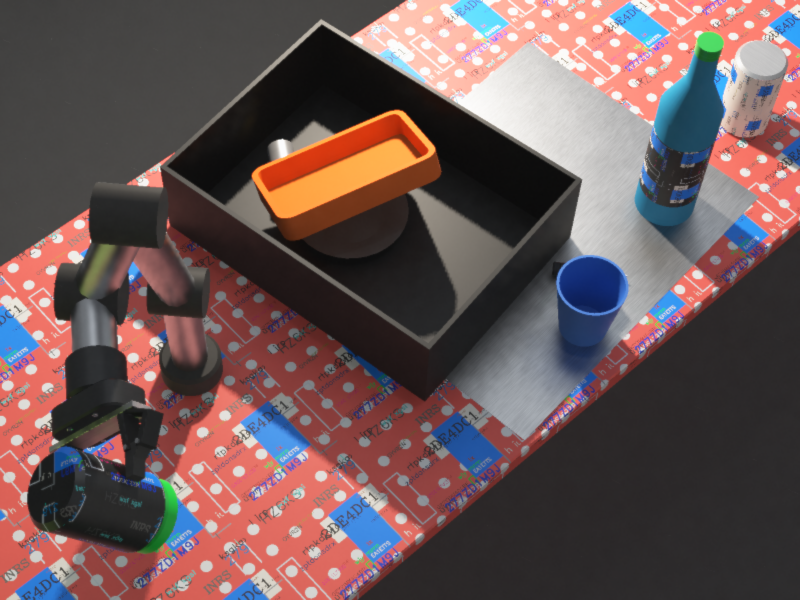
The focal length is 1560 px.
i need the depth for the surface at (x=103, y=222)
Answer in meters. Around 1.36 m
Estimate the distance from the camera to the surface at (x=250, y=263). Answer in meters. Around 1.87 m
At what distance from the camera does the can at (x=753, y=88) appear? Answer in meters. Around 1.96 m
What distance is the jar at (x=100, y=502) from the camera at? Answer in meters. Around 1.32 m
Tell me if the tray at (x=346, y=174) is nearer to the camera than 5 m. Yes
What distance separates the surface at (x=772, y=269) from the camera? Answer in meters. Around 2.74 m
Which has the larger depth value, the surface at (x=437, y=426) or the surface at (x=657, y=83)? The surface at (x=657, y=83)
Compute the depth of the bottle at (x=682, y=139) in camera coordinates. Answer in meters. Around 1.82 m
